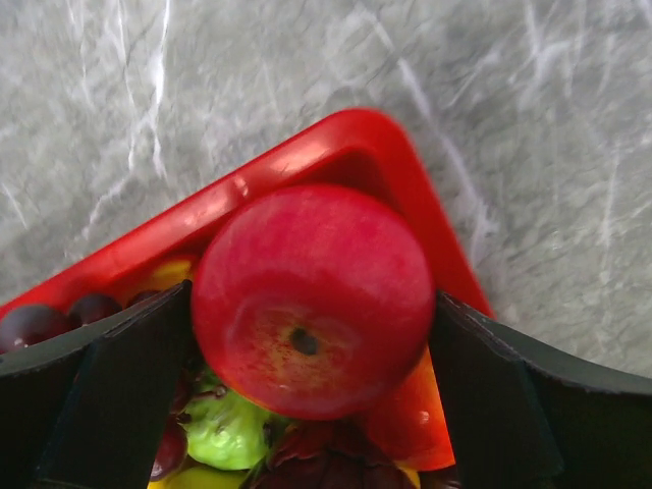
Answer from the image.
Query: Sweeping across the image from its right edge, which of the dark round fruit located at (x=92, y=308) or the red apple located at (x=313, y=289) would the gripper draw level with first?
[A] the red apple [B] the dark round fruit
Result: A
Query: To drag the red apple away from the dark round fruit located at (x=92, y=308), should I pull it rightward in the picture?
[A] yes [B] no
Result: A
